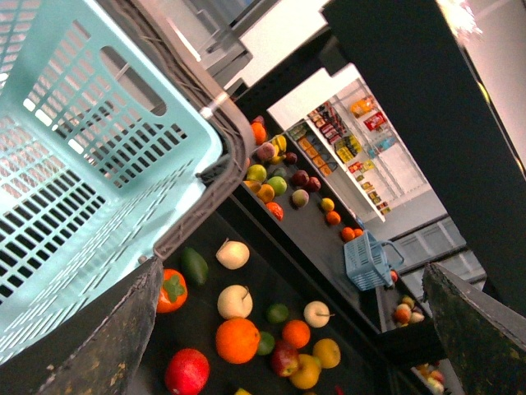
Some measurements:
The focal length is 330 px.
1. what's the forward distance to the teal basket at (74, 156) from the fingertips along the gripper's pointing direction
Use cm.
34.1 centimetres
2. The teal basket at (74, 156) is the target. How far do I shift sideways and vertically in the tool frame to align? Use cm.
26.6 centimetres to the left; 10.2 centimetres down
